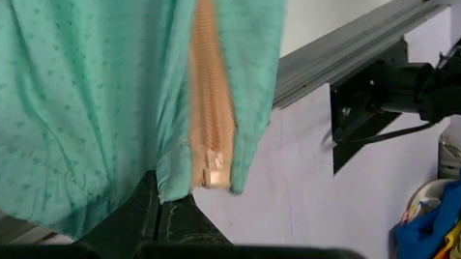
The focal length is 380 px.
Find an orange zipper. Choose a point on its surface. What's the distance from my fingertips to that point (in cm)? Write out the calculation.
Where the fingertips would meet: at (166, 181), depth: about 14.9 cm
Orange zipper: at (212, 134), depth: about 13.3 cm
Forward = object depth - fingertip depth = 13.3 - 14.9 = -1.6 cm
Right of the fingertips: about 1.6 cm
Down from the fingertips: about -1.8 cm
Total distance = sqrt(forward^2 + right^2 + down^2) = sqrt((-1.6)^2 + 1.6^2 + (-1.8)^2) = 2.9 cm
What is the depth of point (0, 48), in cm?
16.8
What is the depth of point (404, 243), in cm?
61.4
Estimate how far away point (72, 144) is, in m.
0.168
